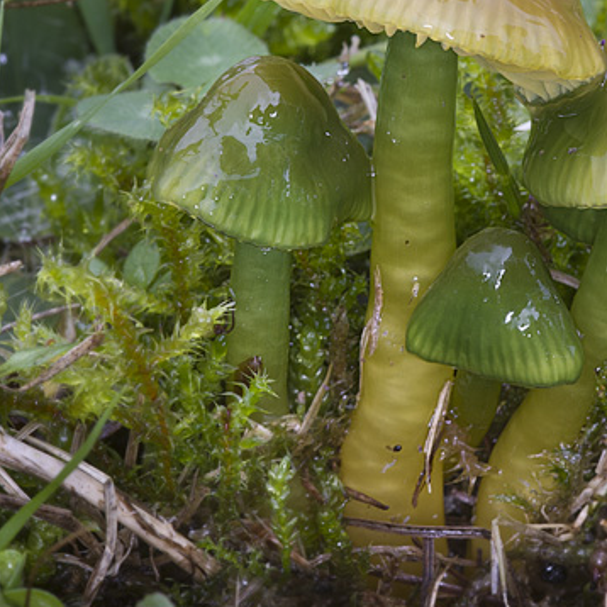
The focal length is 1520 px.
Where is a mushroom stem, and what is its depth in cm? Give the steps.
Pixel: (397, 292)
Endpoints: (387, 541), (412, 38)
Apparent size = sqrt((412 - 387)^2 + (541 - 38)^2) = 504 px
Real size: about 3.9 cm
Distance from the camera = focal length * real size / apparent size = 1520 * 3.9 / 504 = 11.8 cm
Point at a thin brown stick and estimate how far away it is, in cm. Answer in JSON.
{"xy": [14, 455], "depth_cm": 11.4}
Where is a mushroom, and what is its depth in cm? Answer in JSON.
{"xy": [431, 9], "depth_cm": 10.1}
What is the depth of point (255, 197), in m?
0.11
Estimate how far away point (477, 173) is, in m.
0.14
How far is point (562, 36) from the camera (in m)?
0.10
